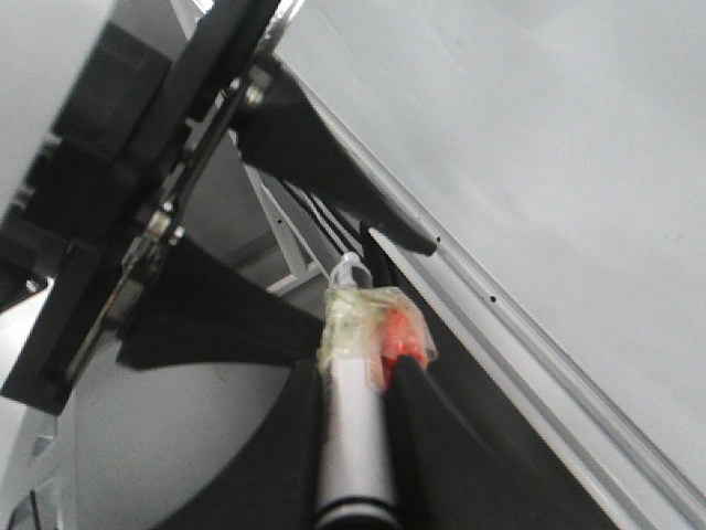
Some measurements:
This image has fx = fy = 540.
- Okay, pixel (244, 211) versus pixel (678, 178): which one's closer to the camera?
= pixel (678, 178)
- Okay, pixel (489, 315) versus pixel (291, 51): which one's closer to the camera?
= pixel (489, 315)
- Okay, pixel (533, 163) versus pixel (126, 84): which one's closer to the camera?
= pixel (126, 84)
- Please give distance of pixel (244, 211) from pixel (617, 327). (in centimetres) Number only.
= 112.7
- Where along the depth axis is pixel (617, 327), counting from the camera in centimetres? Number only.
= 19.8
